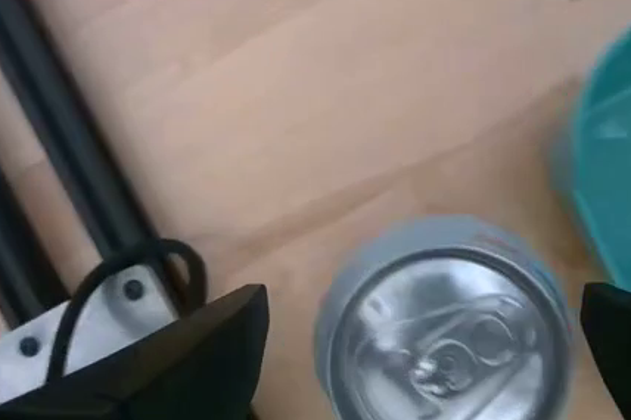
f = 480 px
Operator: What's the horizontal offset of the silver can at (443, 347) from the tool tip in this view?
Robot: Right: 0.3 centimeters
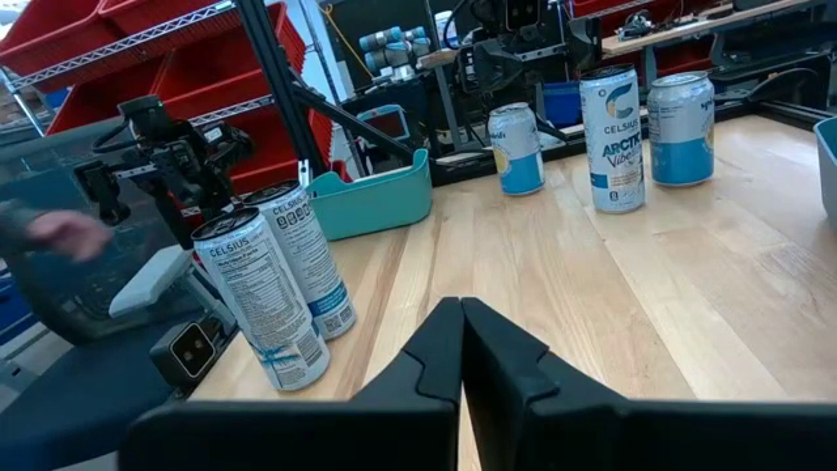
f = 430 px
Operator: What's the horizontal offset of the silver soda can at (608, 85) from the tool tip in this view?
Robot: Right: 18.2 centimeters
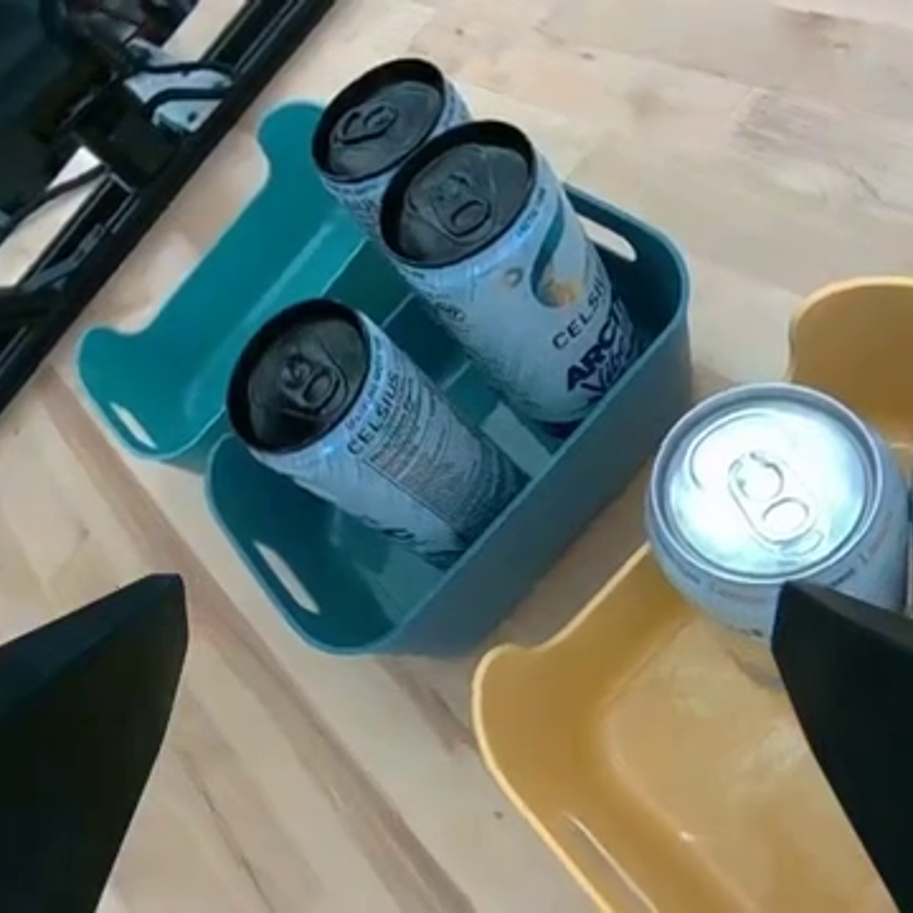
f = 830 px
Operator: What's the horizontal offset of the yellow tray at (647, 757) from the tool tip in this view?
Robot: Right: 8.0 centimeters
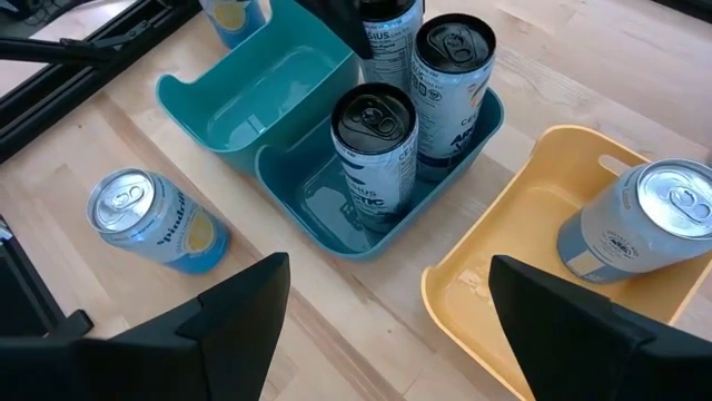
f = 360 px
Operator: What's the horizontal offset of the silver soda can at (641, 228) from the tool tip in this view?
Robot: Right: 16.6 centimeters
